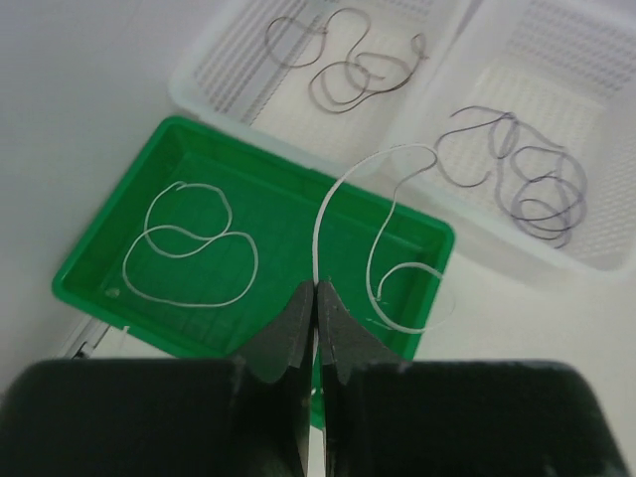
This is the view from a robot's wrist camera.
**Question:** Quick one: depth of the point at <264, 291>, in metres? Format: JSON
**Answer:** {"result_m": 0.466}

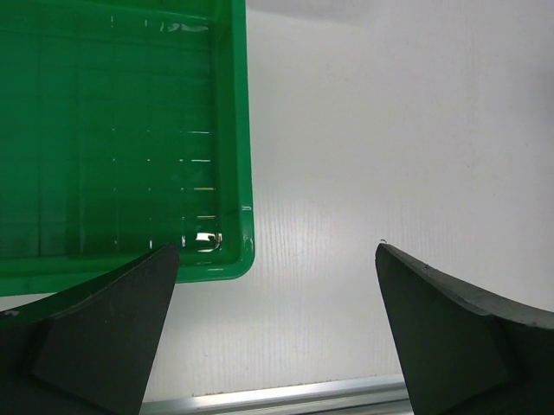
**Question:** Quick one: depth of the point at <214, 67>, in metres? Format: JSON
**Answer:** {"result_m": 0.309}

